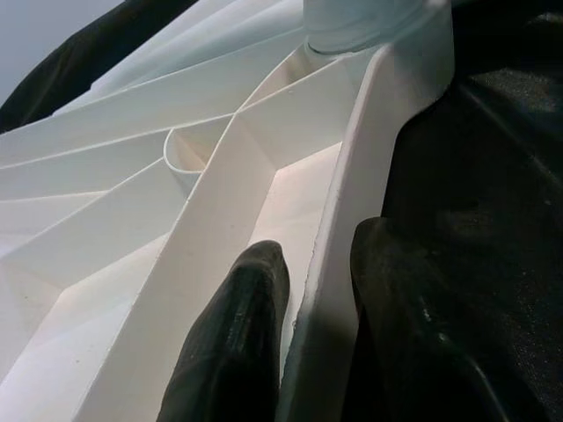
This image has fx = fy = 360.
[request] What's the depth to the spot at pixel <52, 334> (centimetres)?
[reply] 18.9 centimetres.
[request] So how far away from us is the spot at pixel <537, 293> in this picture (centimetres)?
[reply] 8.9 centimetres.
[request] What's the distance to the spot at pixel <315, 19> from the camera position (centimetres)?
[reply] I'd estimate 14.8 centimetres.
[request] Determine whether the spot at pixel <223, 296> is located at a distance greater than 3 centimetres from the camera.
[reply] yes
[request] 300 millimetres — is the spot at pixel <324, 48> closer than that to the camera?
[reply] yes
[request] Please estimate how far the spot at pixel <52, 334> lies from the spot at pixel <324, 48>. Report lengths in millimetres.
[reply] Somewhere around 201 millimetres.
